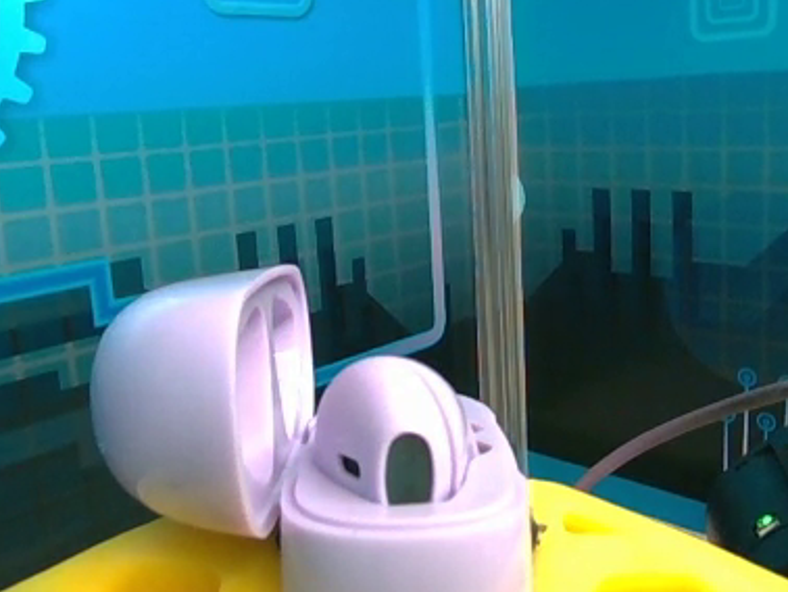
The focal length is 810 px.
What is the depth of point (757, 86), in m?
0.696
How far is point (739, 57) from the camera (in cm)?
70.3
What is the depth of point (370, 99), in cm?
78.6
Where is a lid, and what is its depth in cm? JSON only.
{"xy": [203, 388], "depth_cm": 6.4}
